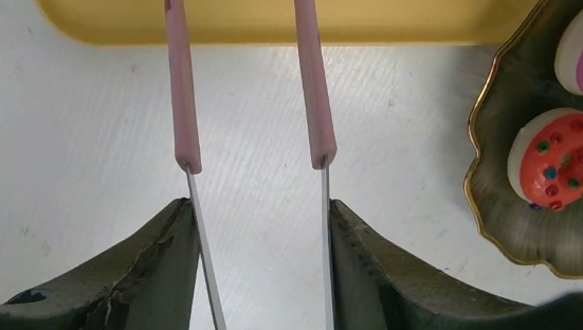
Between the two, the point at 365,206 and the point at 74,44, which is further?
the point at 365,206

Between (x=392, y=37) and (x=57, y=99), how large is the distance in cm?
21.5

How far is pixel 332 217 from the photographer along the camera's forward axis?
5.08 inches

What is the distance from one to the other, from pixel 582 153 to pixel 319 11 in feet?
0.65

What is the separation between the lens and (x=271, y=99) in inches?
11.80

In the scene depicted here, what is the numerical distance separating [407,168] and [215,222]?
0.14 meters

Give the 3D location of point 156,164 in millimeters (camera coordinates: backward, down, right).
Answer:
(-309, 0, -93)

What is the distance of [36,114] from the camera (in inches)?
11.14

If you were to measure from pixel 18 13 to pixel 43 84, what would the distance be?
0.04 m

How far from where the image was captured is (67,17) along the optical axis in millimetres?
256

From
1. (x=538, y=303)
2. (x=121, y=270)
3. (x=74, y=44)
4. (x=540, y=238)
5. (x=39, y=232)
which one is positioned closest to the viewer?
(x=121, y=270)

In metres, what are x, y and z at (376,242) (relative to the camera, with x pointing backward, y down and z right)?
(-0.105, 0.017, 0.019)

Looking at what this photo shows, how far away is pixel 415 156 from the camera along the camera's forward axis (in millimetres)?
334

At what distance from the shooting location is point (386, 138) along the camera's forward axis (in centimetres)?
32.4

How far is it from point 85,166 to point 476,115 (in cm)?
25.4

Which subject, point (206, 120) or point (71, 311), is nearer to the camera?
point (71, 311)

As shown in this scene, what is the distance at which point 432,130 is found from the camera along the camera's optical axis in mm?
327

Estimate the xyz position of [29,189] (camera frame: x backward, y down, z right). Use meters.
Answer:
(-0.305, 0.017, -0.180)

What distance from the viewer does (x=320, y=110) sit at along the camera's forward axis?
0.468 feet

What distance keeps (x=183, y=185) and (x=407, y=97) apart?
16.5 cm

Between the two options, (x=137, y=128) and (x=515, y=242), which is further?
(x=515, y=242)

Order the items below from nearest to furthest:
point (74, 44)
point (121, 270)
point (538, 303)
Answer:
1. point (121, 270)
2. point (74, 44)
3. point (538, 303)

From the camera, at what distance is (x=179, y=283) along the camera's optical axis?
0.11 m
